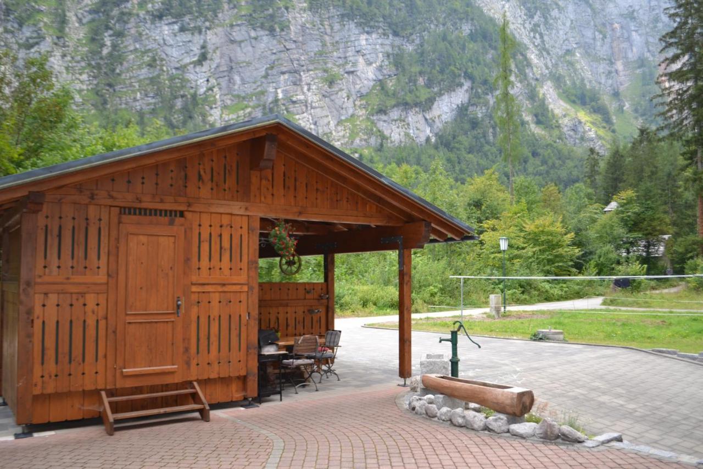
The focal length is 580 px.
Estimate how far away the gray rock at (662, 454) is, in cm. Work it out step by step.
Edge pixels: (651, 451), (676, 457)
Actual size ~ 27.6 cm
Apparent size = sqrt((676 - 651)**2 + (457 - 451)**2) = 26 px
Distance from the camera = focal length * actual size / apparent size = 580 * 27.6 / 26 = 615.7 cm
